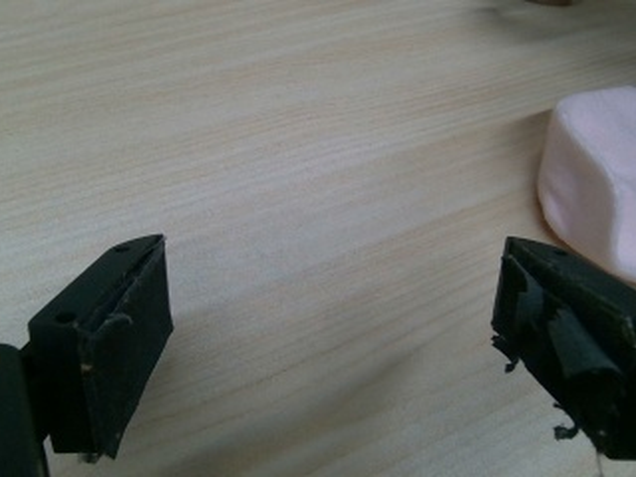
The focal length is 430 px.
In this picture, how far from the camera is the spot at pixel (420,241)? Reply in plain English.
That's 13.6 centimetres.
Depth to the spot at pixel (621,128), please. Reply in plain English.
I'd estimate 16.6 centimetres.
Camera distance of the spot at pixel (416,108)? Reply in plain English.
It's about 16.4 centimetres away.
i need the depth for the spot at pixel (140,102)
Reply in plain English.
Depth: 13.6 centimetres.
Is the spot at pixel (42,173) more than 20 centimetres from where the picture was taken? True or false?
False
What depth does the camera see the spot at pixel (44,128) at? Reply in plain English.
12.4 centimetres from the camera.
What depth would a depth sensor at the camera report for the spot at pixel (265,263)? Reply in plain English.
Somewhere near 12.0 centimetres.
